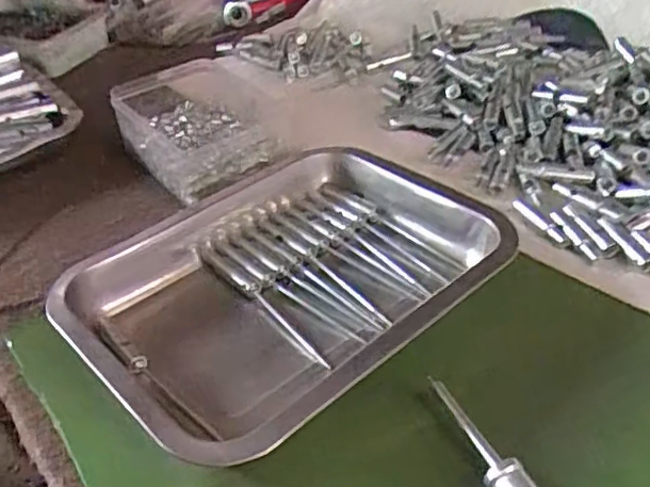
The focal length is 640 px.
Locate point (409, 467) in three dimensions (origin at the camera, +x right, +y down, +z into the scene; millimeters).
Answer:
(43, 113, 317)

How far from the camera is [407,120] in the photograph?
0.58 meters

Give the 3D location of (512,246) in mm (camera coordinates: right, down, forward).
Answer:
(112, 3, 392)

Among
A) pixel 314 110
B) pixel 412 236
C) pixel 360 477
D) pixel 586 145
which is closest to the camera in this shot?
pixel 360 477

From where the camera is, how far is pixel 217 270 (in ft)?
1.39

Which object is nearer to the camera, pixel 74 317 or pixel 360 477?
pixel 360 477

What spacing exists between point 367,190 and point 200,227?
0.414 ft

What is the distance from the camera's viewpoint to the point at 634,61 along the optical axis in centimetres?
58.7

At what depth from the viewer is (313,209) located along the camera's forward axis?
0.47m

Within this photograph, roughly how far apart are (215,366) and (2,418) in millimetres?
786

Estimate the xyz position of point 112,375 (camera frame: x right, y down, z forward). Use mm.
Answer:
(-109, 68, 315)

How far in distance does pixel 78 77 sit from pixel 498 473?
2.089 ft

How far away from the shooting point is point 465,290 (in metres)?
0.36

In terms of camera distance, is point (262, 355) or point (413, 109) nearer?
point (262, 355)

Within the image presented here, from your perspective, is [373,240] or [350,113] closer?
[373,240]

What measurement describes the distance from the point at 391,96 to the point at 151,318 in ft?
1.09

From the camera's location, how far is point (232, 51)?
703mm

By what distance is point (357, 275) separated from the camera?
1.430 feet

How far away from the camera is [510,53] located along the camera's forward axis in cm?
65.6

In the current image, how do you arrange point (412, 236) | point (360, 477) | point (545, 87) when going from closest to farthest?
point (360, 477) → point (412, 236) → point (545, 87)

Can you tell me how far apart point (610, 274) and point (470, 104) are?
216 millimetres

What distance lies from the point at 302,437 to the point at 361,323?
89mm

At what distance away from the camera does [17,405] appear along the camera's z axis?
0.35 m
